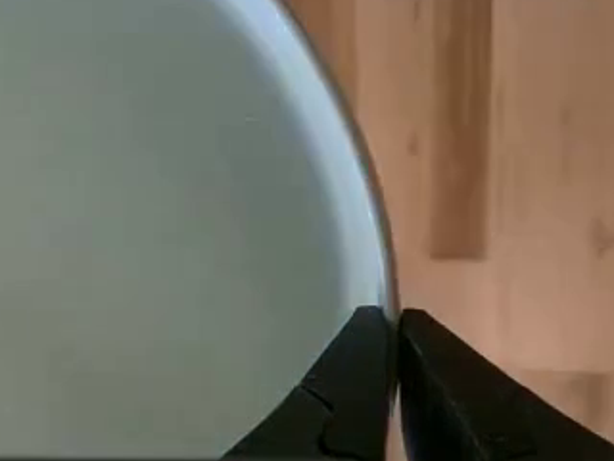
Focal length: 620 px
Next: depth of point (549, 377) minus depth of point (54, 93). 0.102 metres
Next: depth of point (436, 177) minus depth of the light green plate at (14, 206). 0.085 metres
Work out how far point (169, 131) is from the camera's viewpoint. 0.116 metres
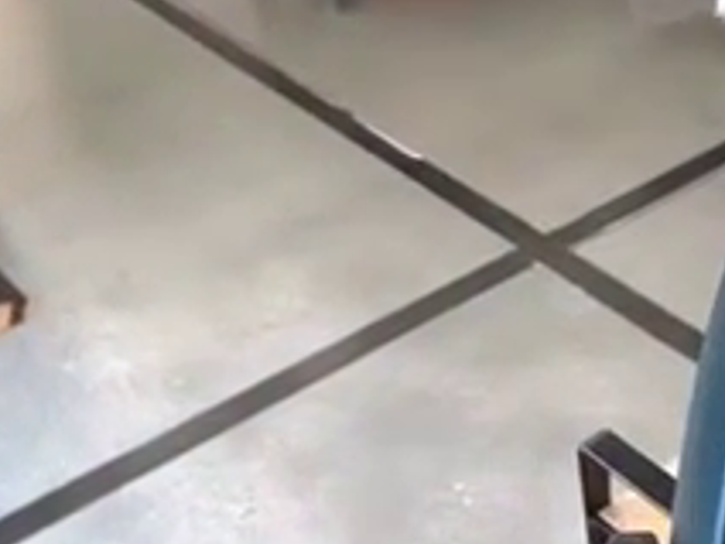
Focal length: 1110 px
Next: depth of point (295, 384) minus depth of point (449, 528). 0.373 metres
Work out how far point (648, 395) is from the camera's viewpoint. 1.878 metres
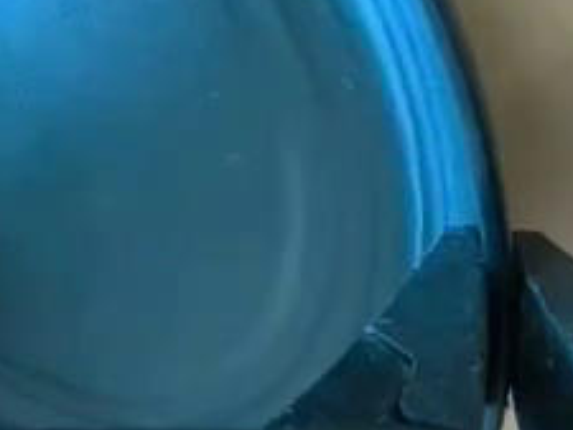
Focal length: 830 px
Next: depth of point (133, 159) minus depth of point (426, 380). 0.073 metres
Work out how far point (314, 153) is from the camera's viewpoint. 0.122 metres
